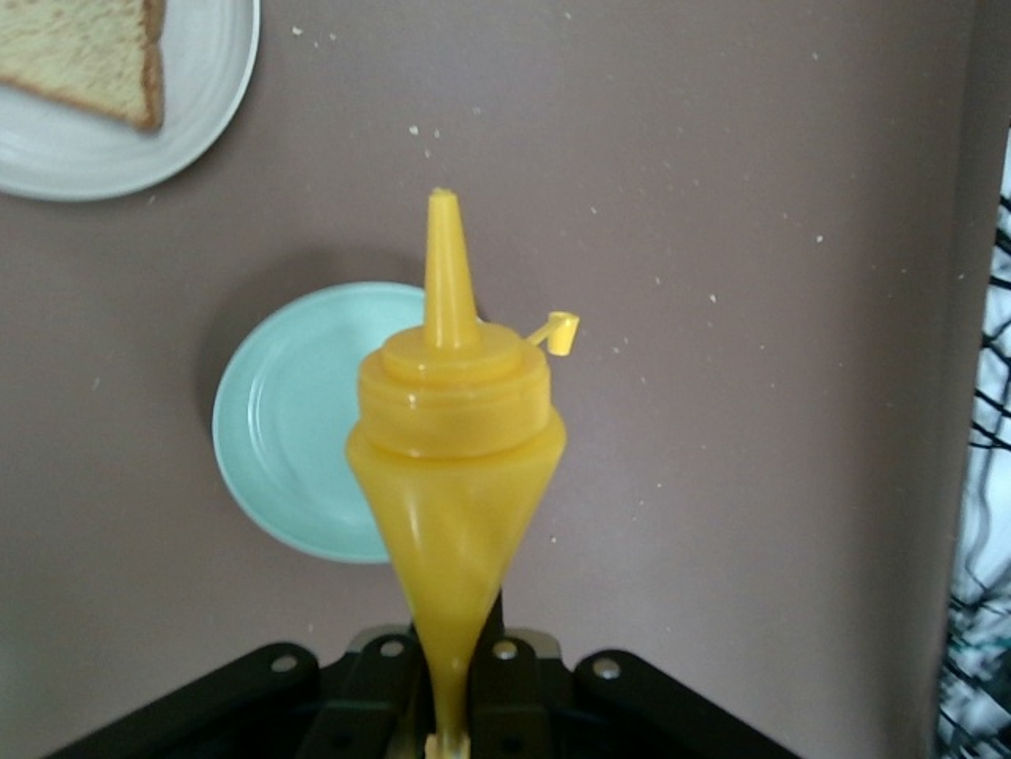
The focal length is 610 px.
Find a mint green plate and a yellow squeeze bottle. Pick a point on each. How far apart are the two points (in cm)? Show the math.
Mint green plate: at (286, 404), depth ≈ 38.9 cm
Yellow squeeze bottle: at (458, 435), depth ≈ 11.0 cm
Gap in the image plane ≈ 13.3 cm
Depth gap = 38.9 − 11.0 = 27.9 cm
Total distance = √(gap in the image plane² + depth gap²) = √(13.3² + 27.9²) = 30.9 cm
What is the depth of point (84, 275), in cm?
33.9
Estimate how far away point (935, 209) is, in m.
0.45
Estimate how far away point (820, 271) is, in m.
0.45
